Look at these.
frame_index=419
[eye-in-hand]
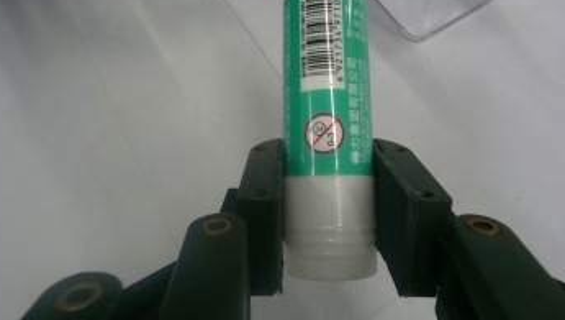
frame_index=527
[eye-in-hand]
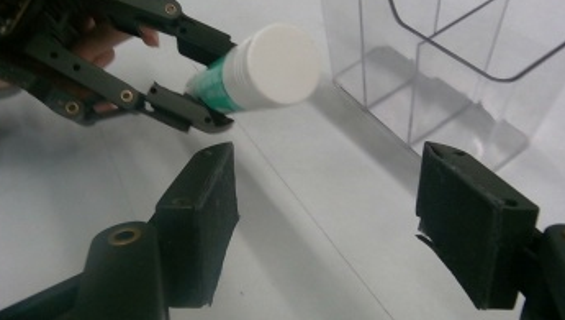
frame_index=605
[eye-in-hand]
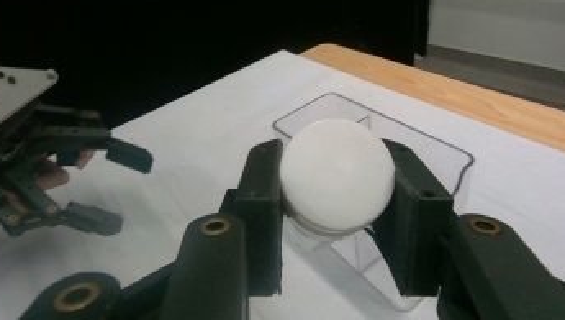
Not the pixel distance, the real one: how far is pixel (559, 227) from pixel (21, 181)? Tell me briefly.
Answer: Just about 40.2 cm.
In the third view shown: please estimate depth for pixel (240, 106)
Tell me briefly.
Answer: About 50.5 cm from the camera.
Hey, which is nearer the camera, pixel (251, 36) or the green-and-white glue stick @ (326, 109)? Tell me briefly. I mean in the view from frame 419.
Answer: The green-and-white glue stick @ (326, 109), I think.
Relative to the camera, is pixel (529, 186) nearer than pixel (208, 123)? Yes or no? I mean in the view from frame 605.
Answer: yes
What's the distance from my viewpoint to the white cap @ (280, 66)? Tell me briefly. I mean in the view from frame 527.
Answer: Around 12.7 cm.
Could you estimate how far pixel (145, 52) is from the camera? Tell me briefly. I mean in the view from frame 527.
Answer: Depth: 34.3 cm.
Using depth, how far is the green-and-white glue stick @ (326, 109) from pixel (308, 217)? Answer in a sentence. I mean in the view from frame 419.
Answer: It's about 2.7 cm.
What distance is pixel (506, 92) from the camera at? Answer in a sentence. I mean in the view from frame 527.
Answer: The camera is 13.0 cm from pixel (506, 92).
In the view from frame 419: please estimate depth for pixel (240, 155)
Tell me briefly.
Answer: Approximately 19.2 cm.
